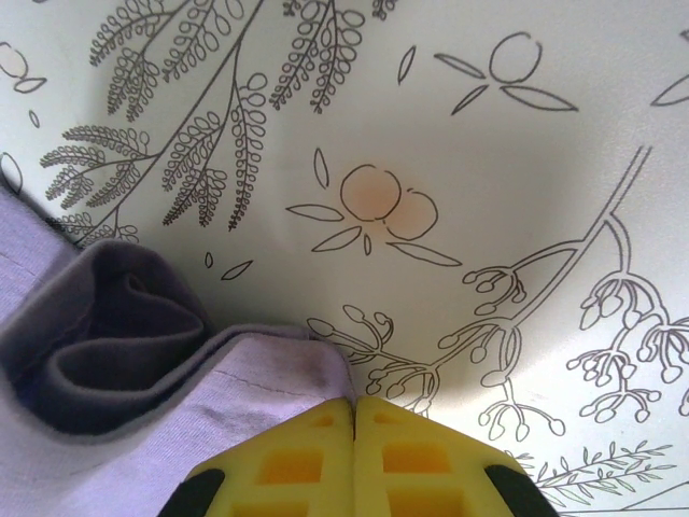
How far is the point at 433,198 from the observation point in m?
0.071

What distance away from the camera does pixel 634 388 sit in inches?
3.22

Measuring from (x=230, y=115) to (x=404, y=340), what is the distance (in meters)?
0.054

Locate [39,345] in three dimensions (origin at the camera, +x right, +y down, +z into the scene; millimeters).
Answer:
(-54, 15, 72)

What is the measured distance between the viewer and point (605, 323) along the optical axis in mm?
76

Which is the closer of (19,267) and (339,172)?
(339,172)

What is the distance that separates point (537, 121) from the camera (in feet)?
0.202

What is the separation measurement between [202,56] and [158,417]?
65 mm

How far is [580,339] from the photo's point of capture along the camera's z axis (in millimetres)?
79

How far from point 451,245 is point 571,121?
0.026 metres

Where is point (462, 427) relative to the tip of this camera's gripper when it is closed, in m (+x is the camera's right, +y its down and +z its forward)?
(0.025, 0.004, 0.004)

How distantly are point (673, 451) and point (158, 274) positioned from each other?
0.377 ft

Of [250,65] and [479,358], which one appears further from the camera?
[479,358]

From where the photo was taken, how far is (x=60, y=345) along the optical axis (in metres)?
0.076

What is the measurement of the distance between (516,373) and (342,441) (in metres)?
0.039

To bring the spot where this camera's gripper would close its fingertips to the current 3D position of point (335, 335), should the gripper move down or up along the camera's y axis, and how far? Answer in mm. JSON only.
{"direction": "up", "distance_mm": 19}

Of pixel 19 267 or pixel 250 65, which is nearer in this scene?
pixel 250 65

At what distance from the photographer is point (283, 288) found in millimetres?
87

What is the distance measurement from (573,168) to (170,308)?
0.263ft

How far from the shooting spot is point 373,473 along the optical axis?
0.201 ft

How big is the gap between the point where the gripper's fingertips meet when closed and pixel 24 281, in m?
0.081

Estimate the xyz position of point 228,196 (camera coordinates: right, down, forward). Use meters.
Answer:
(-0.022, -0.011, 0.078)

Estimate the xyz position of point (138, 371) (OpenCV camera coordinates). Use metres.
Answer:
(-0.042, 0.023, 0.084)

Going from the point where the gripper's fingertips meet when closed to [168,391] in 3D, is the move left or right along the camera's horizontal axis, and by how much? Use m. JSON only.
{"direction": "left", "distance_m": 0.037}

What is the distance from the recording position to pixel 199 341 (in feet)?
0.300
